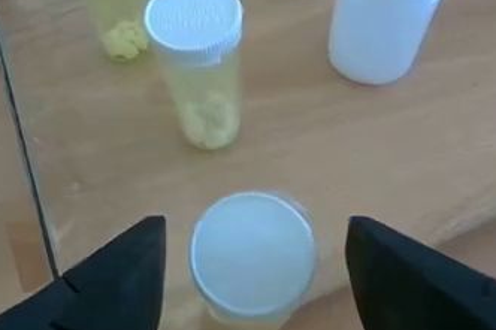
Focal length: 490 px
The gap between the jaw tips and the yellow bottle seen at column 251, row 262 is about 0.9 centimetres.
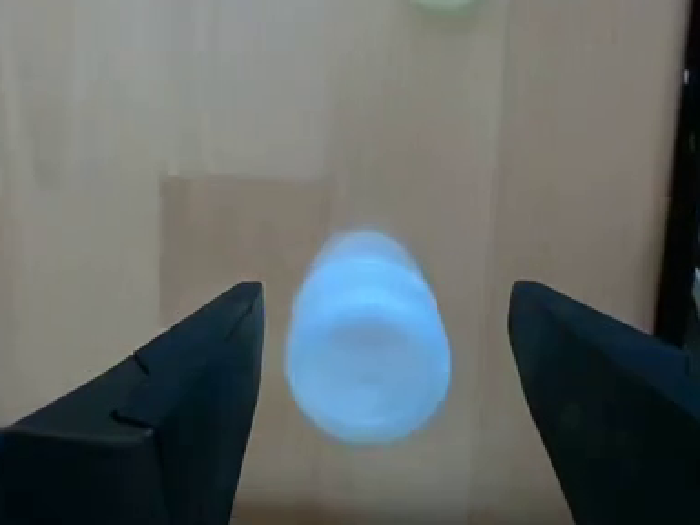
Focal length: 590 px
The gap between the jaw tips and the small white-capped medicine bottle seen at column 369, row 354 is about 0.8 centimetres.
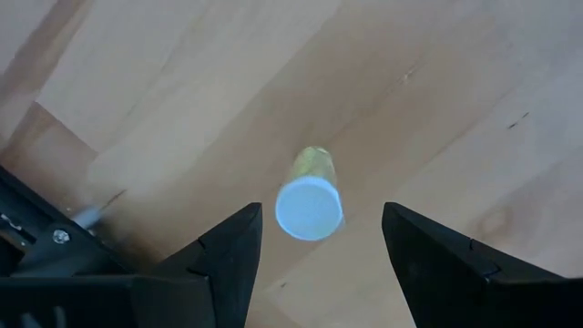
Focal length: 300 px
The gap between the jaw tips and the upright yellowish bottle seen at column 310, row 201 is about 1.1 centimetres.
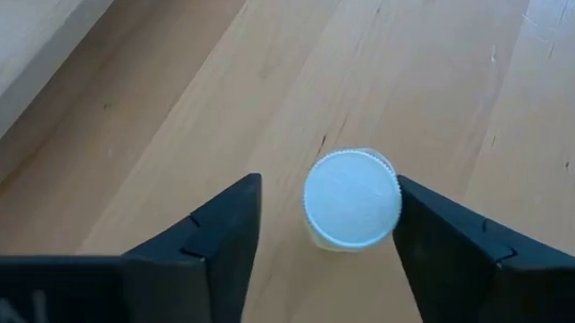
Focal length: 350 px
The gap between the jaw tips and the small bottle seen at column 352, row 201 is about 1.8 centimetres.
